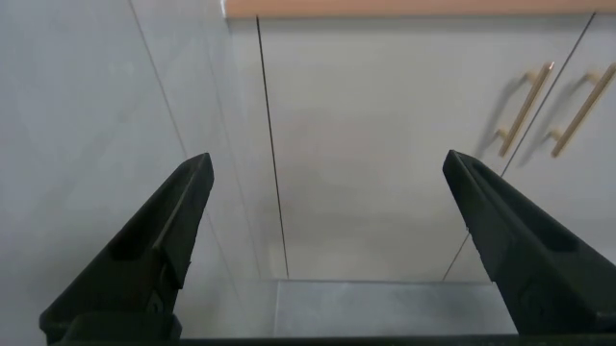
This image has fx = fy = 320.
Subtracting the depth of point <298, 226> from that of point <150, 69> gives -45.4 cm.
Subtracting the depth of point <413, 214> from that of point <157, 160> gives -40.7 cm.
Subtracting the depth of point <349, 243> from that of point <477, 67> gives -29.5 cm.
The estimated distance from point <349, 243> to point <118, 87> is 59.7 cm.
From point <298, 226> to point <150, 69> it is 49.4 cm.
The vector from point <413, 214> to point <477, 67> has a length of 31.0 cm.
